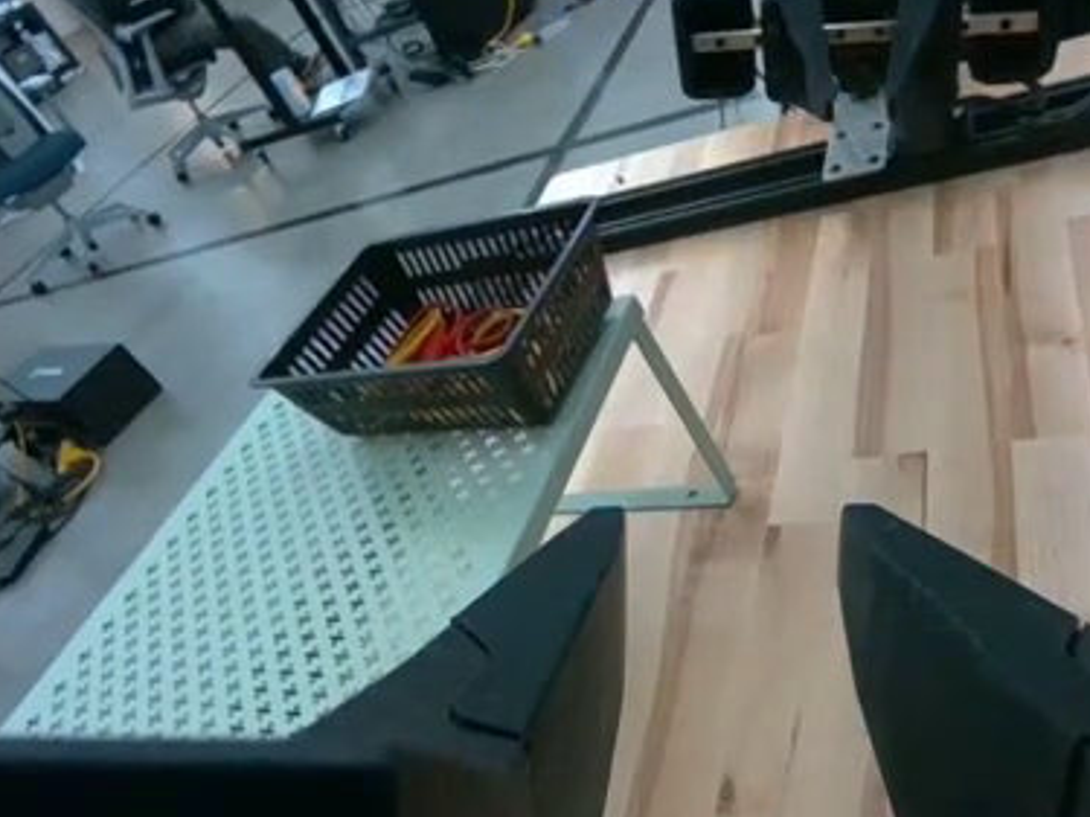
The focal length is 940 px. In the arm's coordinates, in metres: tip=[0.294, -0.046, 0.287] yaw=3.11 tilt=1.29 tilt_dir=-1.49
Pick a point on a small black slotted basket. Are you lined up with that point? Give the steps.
Small black slotted basket: pixel (510, 263)
Spot straight below the gripper: below the image
Offset right in the image ~ -0.137 m
Offset up in the image ~ 0.342 m
Image right, in the arm's axes = (cos(yaw), sin(yaw)) = (cos(3.11), sin(3.11)) = (-1.000, 0.032)
Image up, in the arm's axes = (-sin(yaw), cos(yaw)) = (-0.032, -1.000)
Move = offset right * image right + offset up * image up = -0.137 * (-1.000, 0.032) + 0.342 * (-0.032, -1.000) = (0.126, -0.346) m
Goal = tip + move = (0.294, -0.046) + (0.126, -0.346) = (0.420, -0.392) m
Distance to move = sqrt(0.126**2 + (-0.346)**2) = 0.368 m
Lined up (within 0.02 m)? 0.368 >= 0.02, so no
